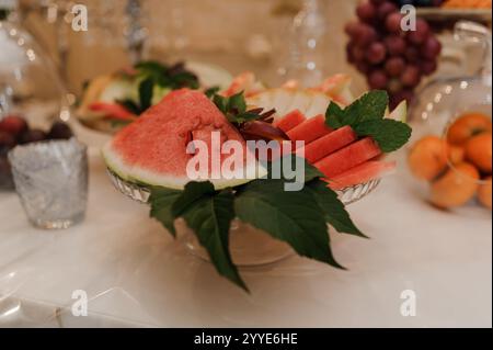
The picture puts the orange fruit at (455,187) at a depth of 937 millimetres.
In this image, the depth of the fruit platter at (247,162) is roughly 671 millimetres.
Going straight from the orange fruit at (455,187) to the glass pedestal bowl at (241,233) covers 343 millimetres.
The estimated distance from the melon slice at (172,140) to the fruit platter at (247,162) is 99 millimetres.
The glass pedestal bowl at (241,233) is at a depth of 730 millimetres.
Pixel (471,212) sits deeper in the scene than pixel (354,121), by 239 millimetres.
